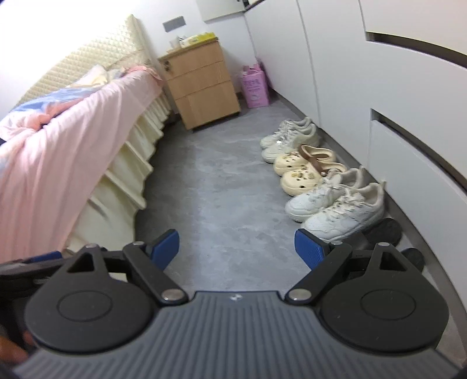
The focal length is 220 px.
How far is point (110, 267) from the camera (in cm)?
7.7
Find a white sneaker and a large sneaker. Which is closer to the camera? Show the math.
White sneaker: pixel (359, 208), depth ≈ 49.5 cm
Large sneaker: pixel (295, 137), depth ≈ 88.6 cm
Depths: 49.5 < 88.6
Closer to the camera: white sneaker
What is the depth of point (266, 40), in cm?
108.5
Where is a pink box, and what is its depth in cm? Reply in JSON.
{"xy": [253, 78], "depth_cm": 134.4}
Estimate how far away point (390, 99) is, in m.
0.389
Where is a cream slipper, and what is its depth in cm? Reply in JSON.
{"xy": [292, 161], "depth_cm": 79.6}
